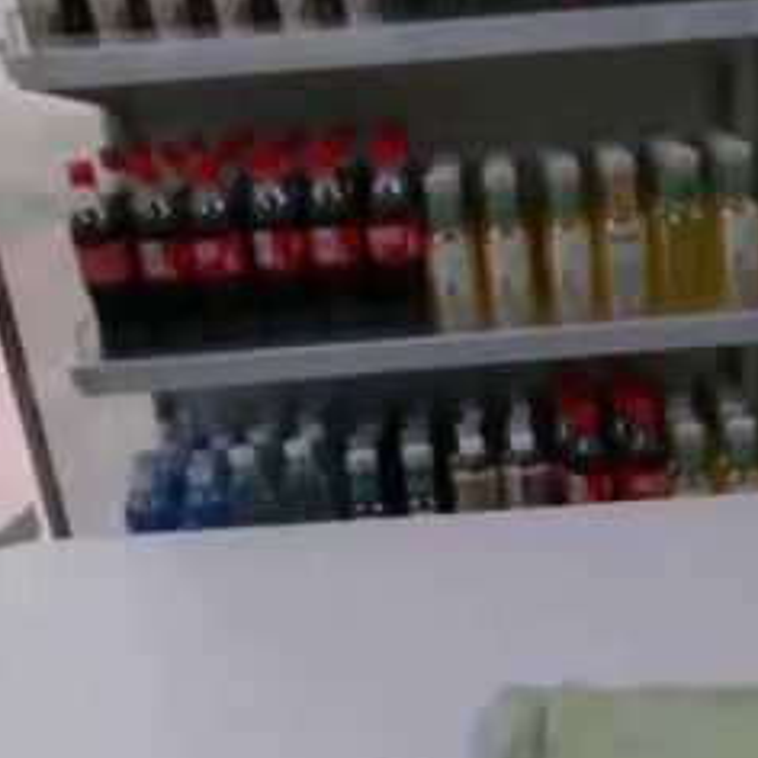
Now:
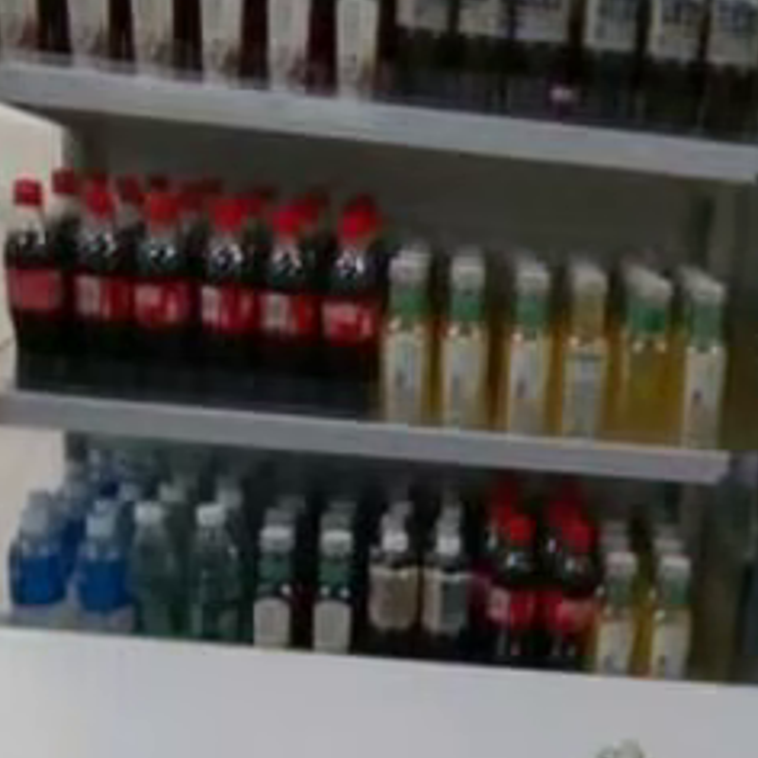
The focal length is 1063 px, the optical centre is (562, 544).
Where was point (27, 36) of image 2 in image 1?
[53, 23]
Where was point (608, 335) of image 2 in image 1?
[643, 213]
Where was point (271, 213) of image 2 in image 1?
[305, 152]
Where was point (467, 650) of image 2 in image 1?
hidden
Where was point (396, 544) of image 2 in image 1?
[473, 448]
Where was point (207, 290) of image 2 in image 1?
[259, 236]
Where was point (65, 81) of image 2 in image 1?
[96, 60]
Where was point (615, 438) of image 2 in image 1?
[664, 312]
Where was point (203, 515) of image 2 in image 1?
[291, 450]
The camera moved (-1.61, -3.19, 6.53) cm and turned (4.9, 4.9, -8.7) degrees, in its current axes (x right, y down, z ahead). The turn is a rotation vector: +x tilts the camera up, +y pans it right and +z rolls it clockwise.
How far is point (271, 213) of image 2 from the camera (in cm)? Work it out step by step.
Same point in image 1: (305, 152)
Lens distortion: small
Corrected for the turn = (305, 152) rotated by (-4.9, -4.9, 8.7) degrees = (272, 204)
Parallax in y = 204 - 213 = -9 px, too small to triangulate
Depth by eye ~ 124.8 cm
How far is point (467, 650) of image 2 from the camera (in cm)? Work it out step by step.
Same point in image 1: hidden, so can't triangulate
Depth by eye ~ 136.5 cm
